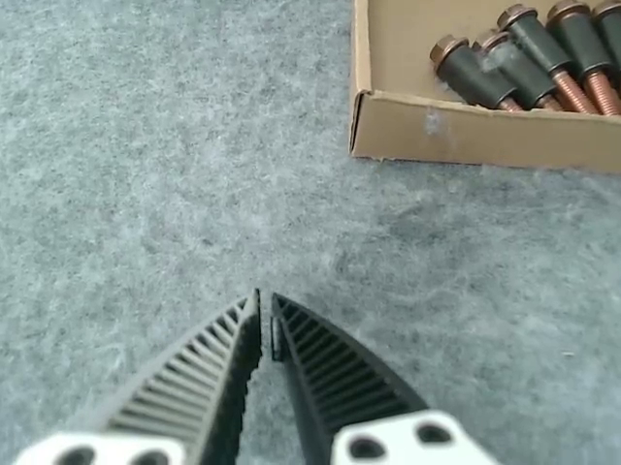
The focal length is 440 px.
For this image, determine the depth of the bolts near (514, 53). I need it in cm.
Roughly 19.5 centimetres.
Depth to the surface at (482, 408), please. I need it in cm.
The surface at (482, 408) sits about 15.2 centimetres away.
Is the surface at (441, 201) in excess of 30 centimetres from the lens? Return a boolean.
false
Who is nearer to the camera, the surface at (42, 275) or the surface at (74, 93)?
The surface at (42, 275) is closest.
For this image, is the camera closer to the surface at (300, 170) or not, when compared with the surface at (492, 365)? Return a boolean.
false
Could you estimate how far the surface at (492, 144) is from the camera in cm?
Somewhere near 17.5 centimetres.
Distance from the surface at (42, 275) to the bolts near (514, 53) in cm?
22.1 centimetres
